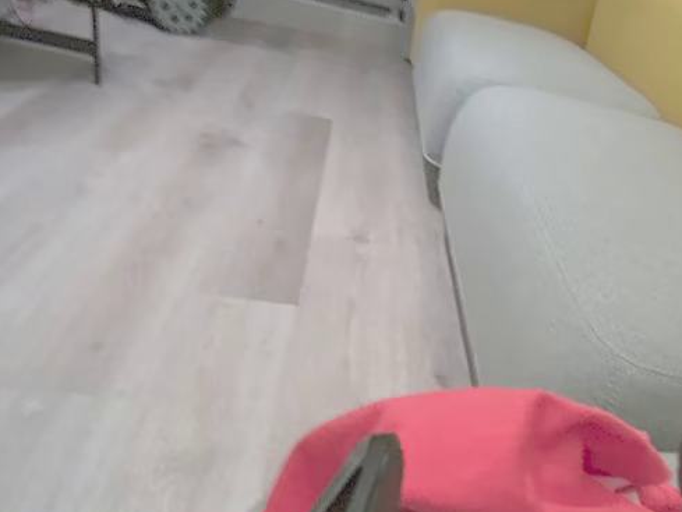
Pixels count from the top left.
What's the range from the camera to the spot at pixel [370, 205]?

Roughly 177.6 centimeters from the viewpoint.

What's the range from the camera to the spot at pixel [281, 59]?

Roughly 300.6 centimeters from the viewpoint.

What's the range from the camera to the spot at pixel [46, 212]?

Roughly 151.3 centimeters from the viewpoint.

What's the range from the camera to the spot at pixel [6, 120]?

Roughly 192.8 centimeters from the viewpoint.

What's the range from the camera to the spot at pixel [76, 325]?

Roughly 118.2 centimeters from the viewpoint.

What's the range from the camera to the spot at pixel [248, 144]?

Roughly 204.5 centimeters from the viewpoint.

